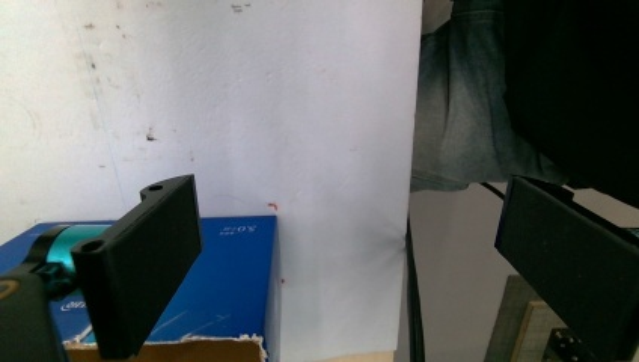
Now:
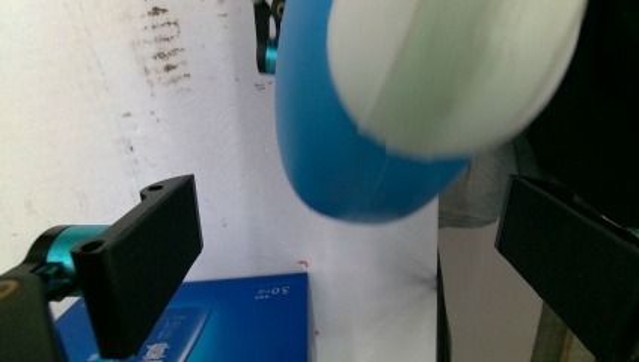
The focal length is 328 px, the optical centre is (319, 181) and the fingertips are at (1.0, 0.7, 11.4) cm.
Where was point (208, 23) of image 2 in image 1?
out of view
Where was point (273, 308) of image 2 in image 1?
[238, 250]
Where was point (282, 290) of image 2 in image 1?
[249, 228]
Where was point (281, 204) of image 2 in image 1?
[252, 140]
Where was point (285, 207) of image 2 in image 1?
[257, 143]
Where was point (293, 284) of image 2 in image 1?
[260, 224]
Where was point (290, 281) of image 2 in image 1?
[258, 221]
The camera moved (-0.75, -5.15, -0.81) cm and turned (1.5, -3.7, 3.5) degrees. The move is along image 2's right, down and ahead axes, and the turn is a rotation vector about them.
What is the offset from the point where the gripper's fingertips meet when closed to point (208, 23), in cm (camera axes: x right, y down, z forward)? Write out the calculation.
Same point in image 1: out of view, so can't triangulate
Depth by eye ≈ 27.8 cm
Right of the camera = (x - centre x) * depth / focal length = (208 - 319) * 27.8 / 328 = -9.4 cm
Down from the camera = (y - centre y) * depth / focal length = (23 - 181) * 27.8 / 328 = -13.4 cm
From the fingertips = (right, down, depth) - fingertips = (-9.4, -13.4, 27.8) - (1.0, 0.7, 11.4) = (-10.4, -14.1, 16.4) cm
If I closed now, would that point be between the fingertips? no
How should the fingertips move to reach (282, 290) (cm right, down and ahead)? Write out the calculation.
Same point in image 1: (249, 228)
Lens distortion: small
Without the rotation = (249, 228) rotated by (-1.5, 3.7, -3.5) degrees = (274, 240)
Shift in y = 240 - 290 = -50 px
Pixels from centre = 240 - 181 = 59 px
Depth = (focal length * move down - pixels from centre * move ahead) / shift = (328 * (-5.15) - 59 * (-0.81)) / (-50) = (-1689.2 - (-47.79)) / (-50) = -1641.41 / (-50) = 32.8 cm
Right of the camera = (x - centre x) * depth / focal length = (282 - 319) * 32.8 / 328 = -3.7 cm
Down from the camera = (y - centre y) * depth / focal length = (290 - 181) * 32.8 / 328 = 10.9 cm
From the fingertips = (right, down, depth) - fingertips = (-3.7, 10.9, 32.8) - (1.0, 0.7, 11.4) = (-4.7, 10.2, 21.4) cm
If I closed now, would that point be between the fingertips? no
